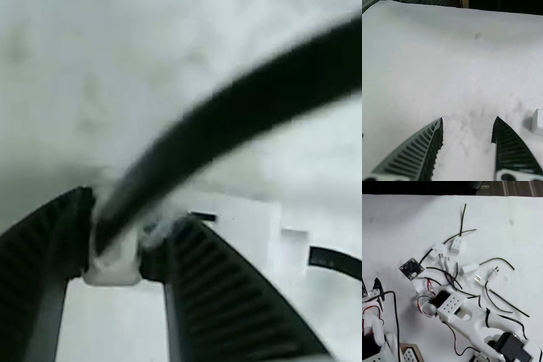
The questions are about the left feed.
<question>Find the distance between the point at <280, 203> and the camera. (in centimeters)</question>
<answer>15.2 cm</answer>
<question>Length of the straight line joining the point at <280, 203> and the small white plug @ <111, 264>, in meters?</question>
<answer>0.051 m</answer>
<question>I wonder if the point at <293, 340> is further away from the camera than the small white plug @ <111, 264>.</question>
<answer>no</answer>
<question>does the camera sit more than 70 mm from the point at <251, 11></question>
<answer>yes</answer>
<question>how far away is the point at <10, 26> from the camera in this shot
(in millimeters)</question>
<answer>150 mm</answer>
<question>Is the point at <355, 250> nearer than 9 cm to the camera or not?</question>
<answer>no</answer>
